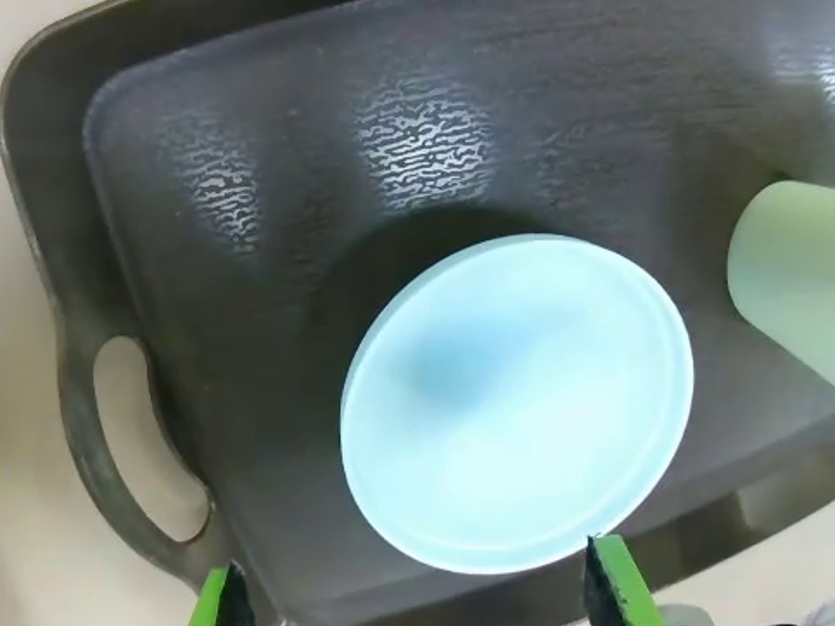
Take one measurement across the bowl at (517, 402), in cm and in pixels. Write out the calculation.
Actual size ≈ 11.2 cm
Edge pixels: (355, 500), (675, 304)
Apparent size = √((675 − 355)² + (500 − 304)²) = 375 px
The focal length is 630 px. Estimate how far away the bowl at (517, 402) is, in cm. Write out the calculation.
Distance = focal length × actual size ÷ apparent size = 630 × 11.2 ÷ 375 = 18.8 cm
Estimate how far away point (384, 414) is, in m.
0.173
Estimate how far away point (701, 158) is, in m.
0.218
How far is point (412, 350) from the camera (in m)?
0.168
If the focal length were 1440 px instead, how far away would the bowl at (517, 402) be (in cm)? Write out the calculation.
Distance = focal length × actual size ÷ apparent size = 1440 × 11.2 ÷ 375 = 43.0 cm
